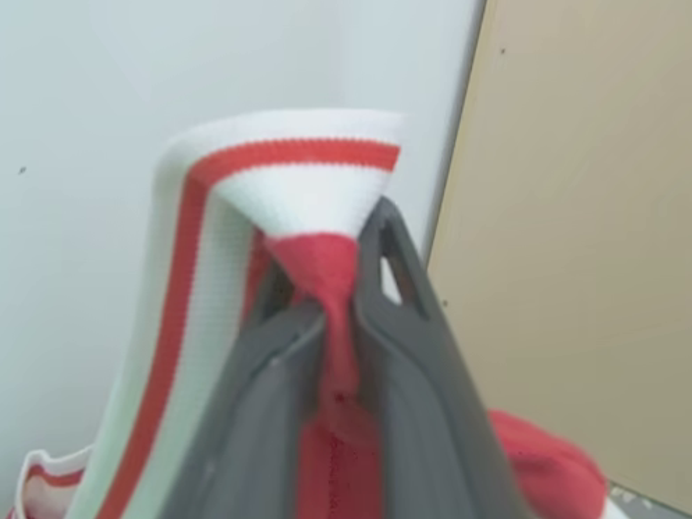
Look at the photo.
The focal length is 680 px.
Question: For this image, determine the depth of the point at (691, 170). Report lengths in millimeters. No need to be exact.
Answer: 861

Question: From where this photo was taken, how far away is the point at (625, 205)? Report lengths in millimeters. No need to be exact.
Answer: 911

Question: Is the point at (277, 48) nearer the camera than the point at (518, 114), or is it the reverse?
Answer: point at (277, 48)

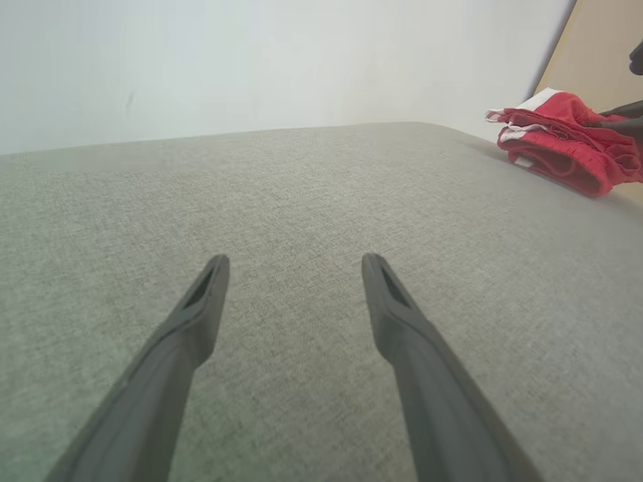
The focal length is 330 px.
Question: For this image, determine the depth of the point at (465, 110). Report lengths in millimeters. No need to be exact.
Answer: 946

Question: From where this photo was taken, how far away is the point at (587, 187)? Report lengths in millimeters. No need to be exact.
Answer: 348

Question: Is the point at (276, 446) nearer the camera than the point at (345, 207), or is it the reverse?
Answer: point at (276, 446)

